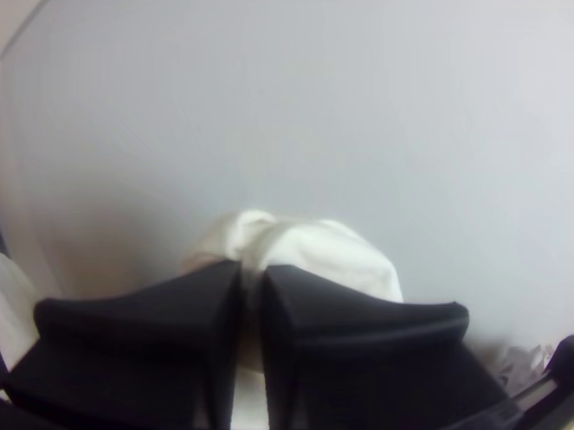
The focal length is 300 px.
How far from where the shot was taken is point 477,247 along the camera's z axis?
0.51m

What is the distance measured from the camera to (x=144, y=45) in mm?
504

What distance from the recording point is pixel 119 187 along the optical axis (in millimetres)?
646

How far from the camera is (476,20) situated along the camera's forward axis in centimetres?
35.7

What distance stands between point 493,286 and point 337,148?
18.21 inches

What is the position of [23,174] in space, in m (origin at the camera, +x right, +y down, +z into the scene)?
(-0.951, -0.122, 0.760)

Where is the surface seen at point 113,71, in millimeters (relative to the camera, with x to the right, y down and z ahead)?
(-395, -327, 541)

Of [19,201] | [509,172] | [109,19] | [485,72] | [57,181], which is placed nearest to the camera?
[485,72]

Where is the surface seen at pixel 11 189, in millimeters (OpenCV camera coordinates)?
(-1113, -68, 821)

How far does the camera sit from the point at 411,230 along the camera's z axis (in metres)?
0.53

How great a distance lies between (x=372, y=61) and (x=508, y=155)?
309 mm

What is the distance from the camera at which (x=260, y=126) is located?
517mm

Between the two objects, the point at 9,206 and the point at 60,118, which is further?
the point at 9,206

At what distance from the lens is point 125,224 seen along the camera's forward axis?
0.68 meters

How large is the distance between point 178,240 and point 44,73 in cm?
67.3

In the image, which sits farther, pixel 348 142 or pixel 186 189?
pixel 186 189

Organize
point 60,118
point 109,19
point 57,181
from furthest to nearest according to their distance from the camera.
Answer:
point 57,181 → point 60,118 → point 109,19

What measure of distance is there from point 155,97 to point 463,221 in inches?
26.23

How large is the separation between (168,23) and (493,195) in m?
0.72

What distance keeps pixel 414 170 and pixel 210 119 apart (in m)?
0.39

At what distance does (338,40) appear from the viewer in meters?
0.43

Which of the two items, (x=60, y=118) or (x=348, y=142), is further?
(x=60, y=118)

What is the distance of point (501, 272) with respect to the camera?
20.02 inches
